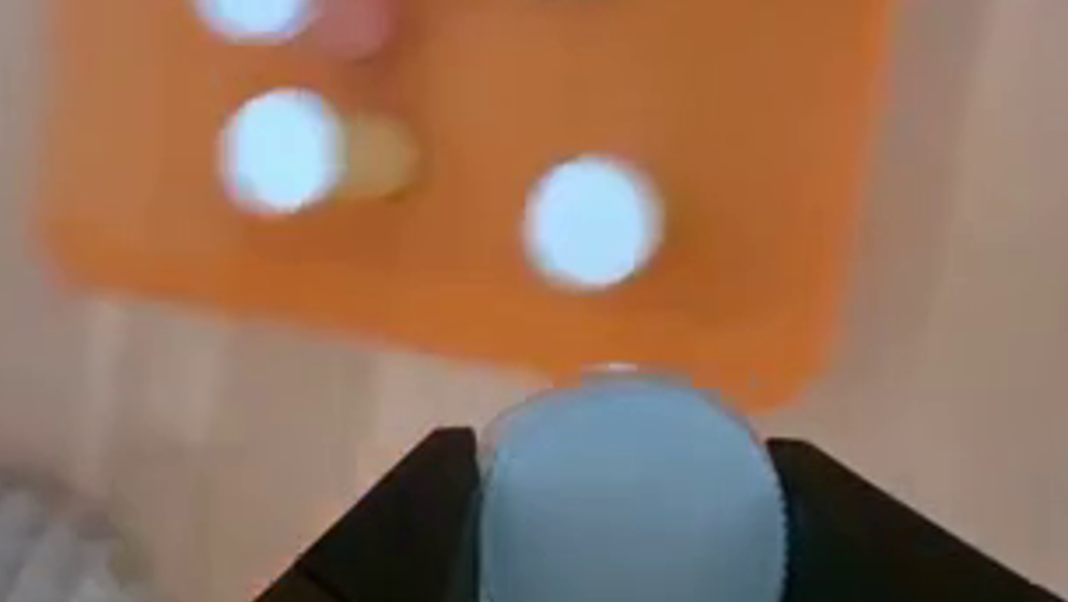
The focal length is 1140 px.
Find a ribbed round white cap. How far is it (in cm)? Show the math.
Pixel: (281, 134)
Endpoints: (222, 150), (341, 150)
Size in the image = 341 - 222 = 119 px
Actual size ~ 2.7 cm
Depth = focal length * actual size / size in the image = 1140 * 2.7 / 119 = 25.9 cm
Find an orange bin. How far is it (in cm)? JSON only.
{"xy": [702, 68], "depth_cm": 29.2}
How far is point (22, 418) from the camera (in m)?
0.348
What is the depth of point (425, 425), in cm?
31.8
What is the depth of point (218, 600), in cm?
33.7
